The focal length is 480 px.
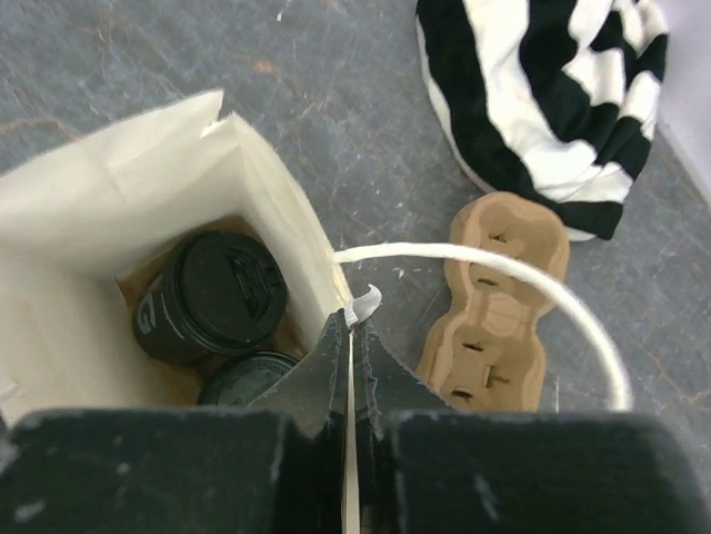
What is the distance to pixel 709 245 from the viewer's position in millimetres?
564

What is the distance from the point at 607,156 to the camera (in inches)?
18.70

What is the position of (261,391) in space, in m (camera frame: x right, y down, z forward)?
(-0.064, 0.084, 0.325)

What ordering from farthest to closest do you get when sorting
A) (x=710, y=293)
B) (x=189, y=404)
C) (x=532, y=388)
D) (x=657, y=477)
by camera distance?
(x=710, y=293) > (x=532, y=388) > (x=189, y=404) > (x=657, y=477)

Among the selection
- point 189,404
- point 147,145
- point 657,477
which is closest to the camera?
point 657,477

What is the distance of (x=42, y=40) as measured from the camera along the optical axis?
43.3cm

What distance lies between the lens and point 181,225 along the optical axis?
28.9 cm

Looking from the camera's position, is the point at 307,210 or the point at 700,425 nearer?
the point at 307,210

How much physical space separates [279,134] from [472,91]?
0.189m

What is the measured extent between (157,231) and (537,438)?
0.278 m

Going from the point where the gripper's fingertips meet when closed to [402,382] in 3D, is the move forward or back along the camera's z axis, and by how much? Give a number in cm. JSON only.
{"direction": "back", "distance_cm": 5.9}

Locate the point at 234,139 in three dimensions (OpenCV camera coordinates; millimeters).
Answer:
(-53, -56, 211)

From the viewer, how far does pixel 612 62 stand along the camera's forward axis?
481 mm

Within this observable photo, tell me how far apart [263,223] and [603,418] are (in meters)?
0.283

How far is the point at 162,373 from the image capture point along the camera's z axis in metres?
0.370

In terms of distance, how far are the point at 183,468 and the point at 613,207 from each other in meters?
0.535

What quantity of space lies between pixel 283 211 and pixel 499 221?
0.897 feet

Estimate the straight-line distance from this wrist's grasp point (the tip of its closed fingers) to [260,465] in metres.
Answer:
0.118

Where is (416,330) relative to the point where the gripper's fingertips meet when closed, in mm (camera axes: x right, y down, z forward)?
(61, 46, 326)

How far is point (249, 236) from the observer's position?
0.347 m

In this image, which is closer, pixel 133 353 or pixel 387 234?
pixel 133 353

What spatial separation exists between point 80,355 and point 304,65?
0.356 m

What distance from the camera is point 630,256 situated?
0.539 m

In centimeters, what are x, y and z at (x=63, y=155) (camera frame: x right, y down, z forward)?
(-10.9, -4.2, 17.9)

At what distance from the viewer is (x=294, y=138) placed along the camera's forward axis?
473mm

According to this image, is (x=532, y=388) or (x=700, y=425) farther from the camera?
(x=700, y=425)

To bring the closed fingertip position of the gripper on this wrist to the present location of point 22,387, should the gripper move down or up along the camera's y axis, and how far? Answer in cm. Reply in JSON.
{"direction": "down", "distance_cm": 2.7}
